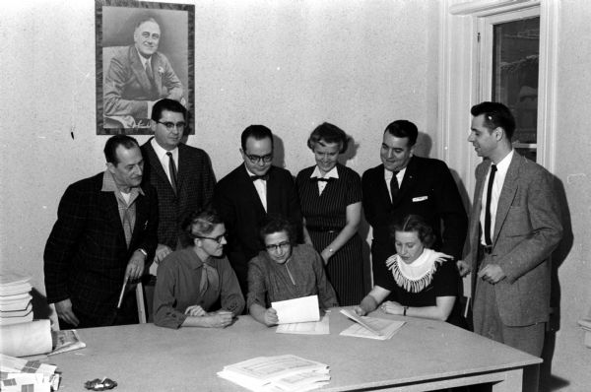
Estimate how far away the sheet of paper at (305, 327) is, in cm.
319.9
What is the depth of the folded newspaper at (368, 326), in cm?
319.9
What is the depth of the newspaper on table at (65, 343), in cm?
289.1
